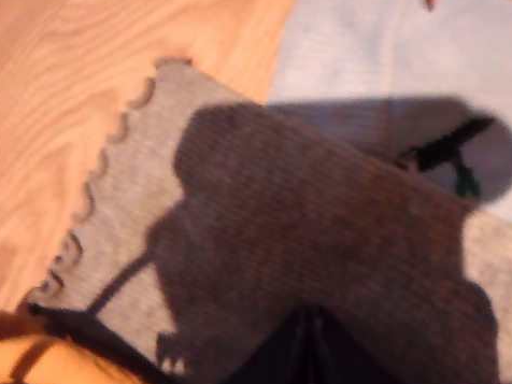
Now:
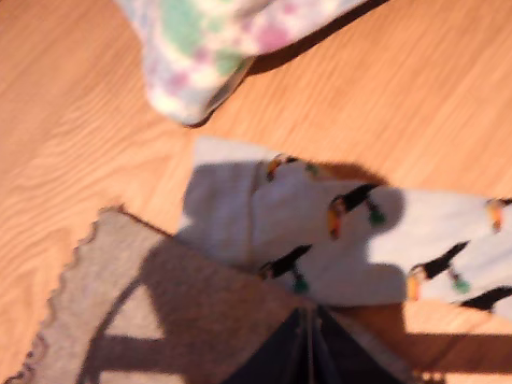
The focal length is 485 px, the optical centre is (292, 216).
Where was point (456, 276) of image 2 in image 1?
out of view
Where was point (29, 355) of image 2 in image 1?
[57, 259]
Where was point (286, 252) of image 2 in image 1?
[450, 128]
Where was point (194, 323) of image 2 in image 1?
[293, 230]
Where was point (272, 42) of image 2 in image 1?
out of view
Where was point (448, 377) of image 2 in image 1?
out of view
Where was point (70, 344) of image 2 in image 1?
[113, 249]
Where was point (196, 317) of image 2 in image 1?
[296, 222]
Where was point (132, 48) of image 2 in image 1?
out of view
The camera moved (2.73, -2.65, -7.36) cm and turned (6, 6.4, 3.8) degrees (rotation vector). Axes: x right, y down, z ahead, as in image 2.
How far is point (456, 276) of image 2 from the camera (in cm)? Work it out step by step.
Same point in image 1: out of view, so can't triangulate
Depth by eye ~ 19.2 cm
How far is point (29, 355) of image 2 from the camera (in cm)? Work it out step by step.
Same point in image 1: (57, 259)
Lens distortion: small
Corrected for the turn = (57, 259) rotated by (-6, -6.4, -3.8) degrees = (-13, 334)
Parallax in x = -13 - 29 = -42 px
Pixels from centre = -13 - 292 = -305 px
Depth = (focal length * move right - pixels from centre * move ahead) / parallax = (485 * 2.73 - (-305) * (-7.36)) / (-42) = (1324.05 - 2244.8) / (-42) = -920.75 / (-42) = 21.9 cm
